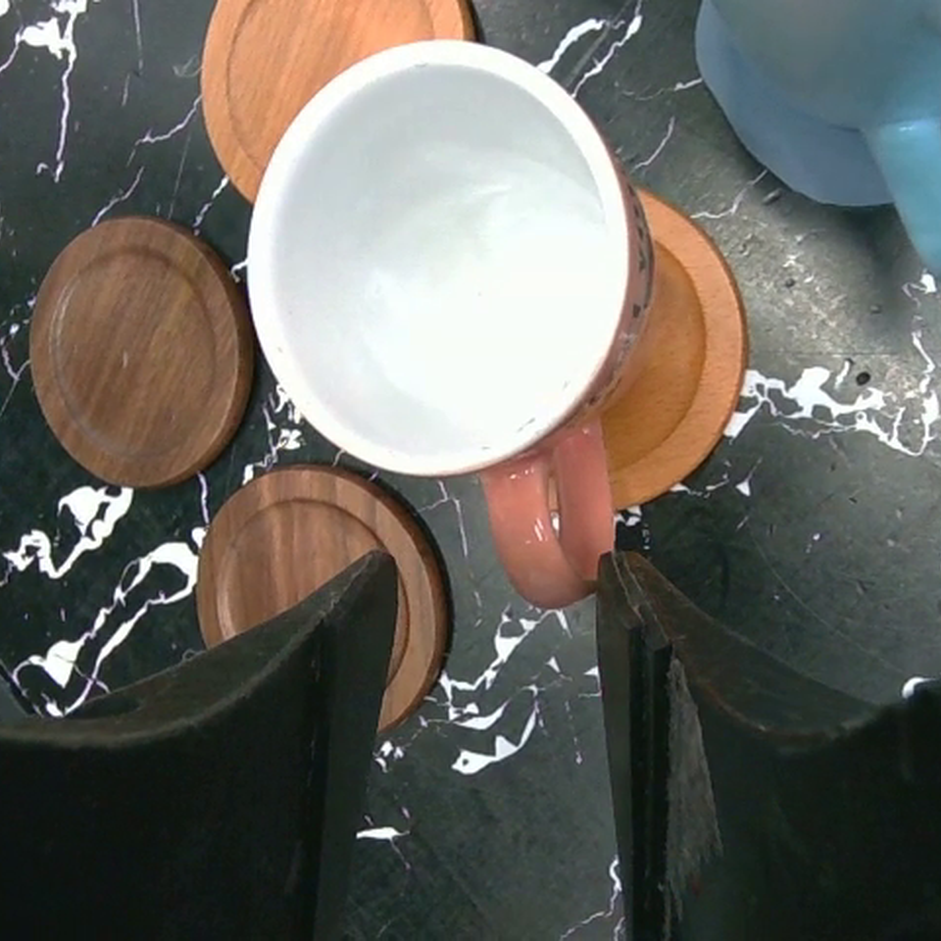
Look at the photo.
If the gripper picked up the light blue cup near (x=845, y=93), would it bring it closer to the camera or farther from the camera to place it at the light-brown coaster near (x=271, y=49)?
farther
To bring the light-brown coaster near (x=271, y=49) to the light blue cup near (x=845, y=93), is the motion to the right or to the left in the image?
right
